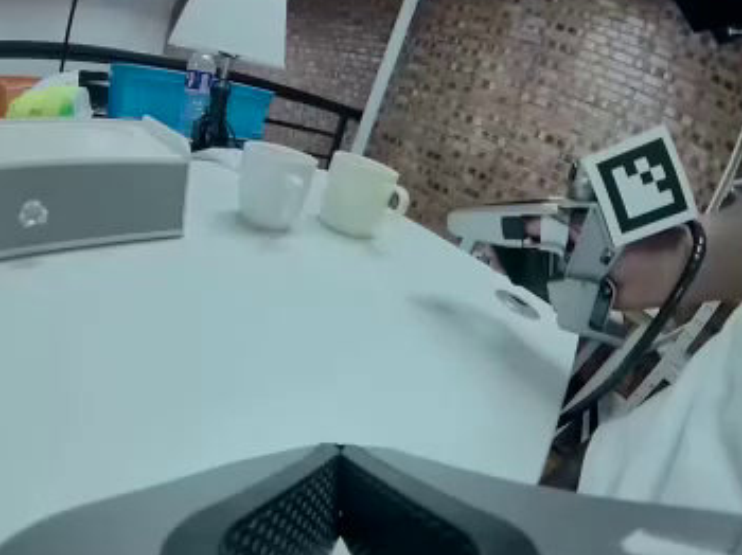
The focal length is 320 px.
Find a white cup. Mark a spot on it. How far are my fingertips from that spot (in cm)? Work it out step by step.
Where the fingertips would meet: at (357, 435), depth ≈ 11.0 cm
White cup: at (278, 174), depth ≈ 30.7 cm
Forward = object depth − fingertip depth = 30.7 − 11.0 = 19.7 cm
Right of the fingertips ≈ -6.4 cm
Down from the fingertips ≈ -16.8 cm
Distance = √(forward² + right² + down²) = √(19.7² + (-6.4)² + (-16.8)²) = 26.7 cm
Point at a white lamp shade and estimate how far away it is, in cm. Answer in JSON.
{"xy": [236, 9], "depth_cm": 40.7}
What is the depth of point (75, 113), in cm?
41.5
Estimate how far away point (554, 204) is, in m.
0.211
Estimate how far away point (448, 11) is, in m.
1.702
